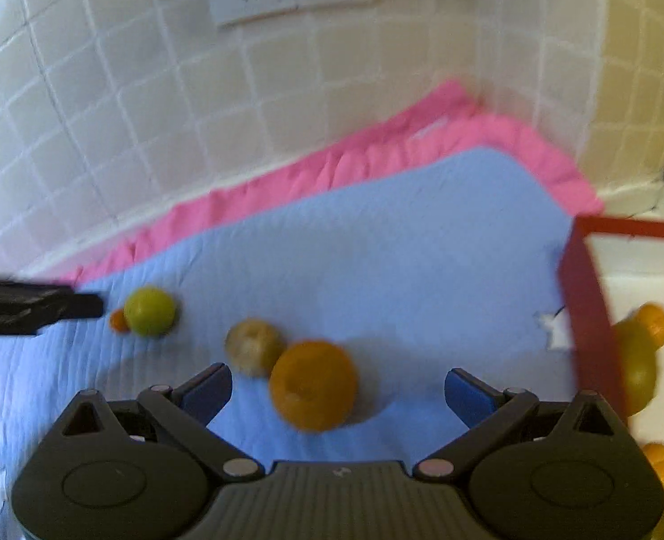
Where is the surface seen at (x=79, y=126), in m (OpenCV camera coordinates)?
(-0.299, -0.174, 0.284)

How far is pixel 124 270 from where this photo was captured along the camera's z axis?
13.41 inches

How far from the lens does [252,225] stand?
35.1cm

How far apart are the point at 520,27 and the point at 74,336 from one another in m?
0.60

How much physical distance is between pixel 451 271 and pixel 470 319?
0.164 ft

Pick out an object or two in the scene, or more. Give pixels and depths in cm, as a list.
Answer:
- red-rimmed white tray (589, 312): 17.3 cm
- tiled wall (204, 106): 32.9 cm
- large orange (312, 385): 17.2 cm
- yellow-green fruit (150, 311): 25.6 cm
- brownish fruit (254, 346): 21.3 cm
- pink cloth (338, 164): 37.7 cm

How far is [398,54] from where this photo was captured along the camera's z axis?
340 mm

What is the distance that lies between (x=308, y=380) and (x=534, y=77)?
38.1 cm

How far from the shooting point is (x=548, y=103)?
0.902 ft

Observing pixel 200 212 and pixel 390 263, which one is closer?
pixel 390 263

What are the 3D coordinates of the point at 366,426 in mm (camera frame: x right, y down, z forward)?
(22, 100, 196)

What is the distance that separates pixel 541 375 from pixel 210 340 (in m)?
0.26

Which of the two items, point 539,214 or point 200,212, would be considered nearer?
point 539,214

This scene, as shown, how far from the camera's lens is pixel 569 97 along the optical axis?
0.24 meters

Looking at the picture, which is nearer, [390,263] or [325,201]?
[390,263]

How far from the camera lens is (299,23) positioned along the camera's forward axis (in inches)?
11.43

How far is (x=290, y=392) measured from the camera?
0.17 meters

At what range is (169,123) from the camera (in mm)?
328
